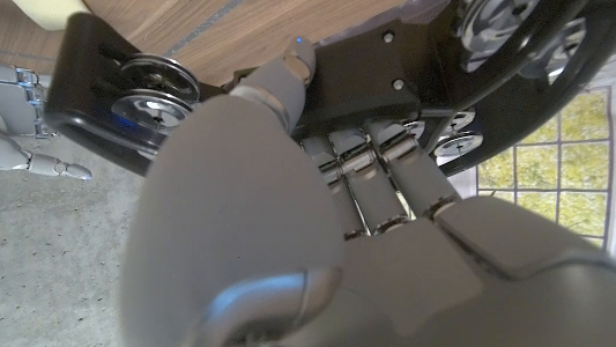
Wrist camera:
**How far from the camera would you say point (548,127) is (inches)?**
15 in

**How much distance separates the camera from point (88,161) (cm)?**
76 cm

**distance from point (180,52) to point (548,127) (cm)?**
71 cm

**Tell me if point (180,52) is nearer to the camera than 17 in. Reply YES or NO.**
NO

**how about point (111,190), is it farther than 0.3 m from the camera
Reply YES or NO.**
YES

